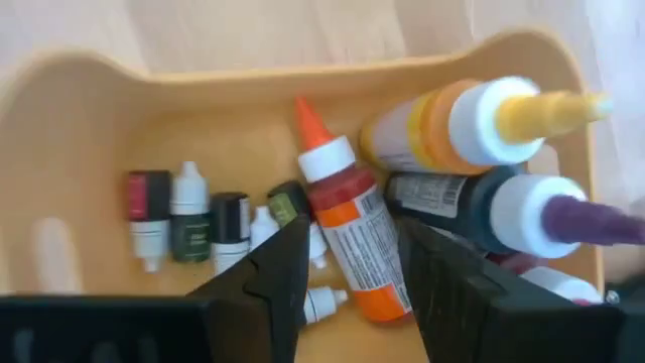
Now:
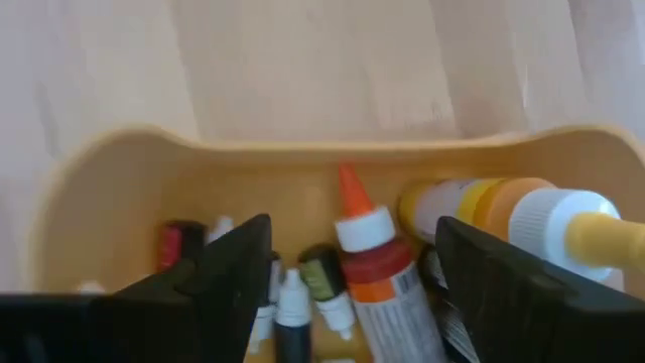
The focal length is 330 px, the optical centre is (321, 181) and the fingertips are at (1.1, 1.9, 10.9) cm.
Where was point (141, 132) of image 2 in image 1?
[80, 57]
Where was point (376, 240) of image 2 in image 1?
[337, 167]
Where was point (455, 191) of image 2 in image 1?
[403, 111]
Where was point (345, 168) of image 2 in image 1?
[300, 99]
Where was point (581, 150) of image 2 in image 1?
[514, 56]
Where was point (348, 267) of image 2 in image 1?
[313, 197]
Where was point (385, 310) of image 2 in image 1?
[352, 231]
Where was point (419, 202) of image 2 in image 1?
[376, 129]
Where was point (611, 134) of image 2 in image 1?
[541, 35]
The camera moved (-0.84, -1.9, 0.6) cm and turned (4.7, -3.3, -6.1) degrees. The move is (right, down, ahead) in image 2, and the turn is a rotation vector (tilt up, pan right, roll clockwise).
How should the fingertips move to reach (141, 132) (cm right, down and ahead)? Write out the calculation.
Match in image 1: (80, 57)
Lens distortion: small
Without the rotation = (80, 57) rotated by (-4.7, 3.3, 6.1) degrees = (126, 69)
Parallax in y = 69 − 132 = -63 px
Pixels from centre = 69 − 181 = -112 px
Depth = (focal length × move down − pixels from centre × move ahead) / parallax = (330 × (-1.9) − (-112) × 0.6) / (-63) = (-627 − (-67.2)) / (-63) = -559.8 / (-63) = 8.9 cm
Right of the camera = (x − centre x) × depth / focal length = (141 − 321) × 8.9 / 330 = -4.9 cm
Down from the camera = (y − centre y) × depth / focal length = (132 − 181) × 8.9 / 330 = -1.3 cm
Offset = (right, down, depth) − fingertips = (-4.9, -1.3, 8.9) − (1.1, 1.9, 10.9) = (-6.0, -3.2, -2.0) cm
Would the fingertips close on that exact spot? no
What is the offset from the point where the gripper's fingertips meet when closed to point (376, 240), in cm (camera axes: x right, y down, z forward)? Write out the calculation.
Match in image 1: (337, 167)
Lens distortion: small
Without the rotation = (337, 167) rotated by (-4.7, 3.3, 6.1) degrees = (356, 197)
Parallax in y = 197 − 240 = -43 px
Pixels from centre = 197 − 181 = 16 px
Depth = (focal length × move down − pixels from centre × move ahead) / parallax = (330 × (-1.9) − 16 × 0.6) / (-43) = (-627 − 9.6) / (-43) = -636.6 / (-43) = 14.8 cm
Right of the camera = (x − centre x) × depth / focal length = (376 − 321) × 14.8 / 330 = 2.5 cm
Down from the camera = (y − centre y) × depth / focal length = (240 − 181) × 14.8 / 330 = 2.6 cm
Offset = (right, down, depth) − fingertips = (2.5, 2.6, 14.8) − (1.1, 1.9, 10.9) = (1.4, 0.7, 3.9) cm
Would the fingertips close on that exact spot? no
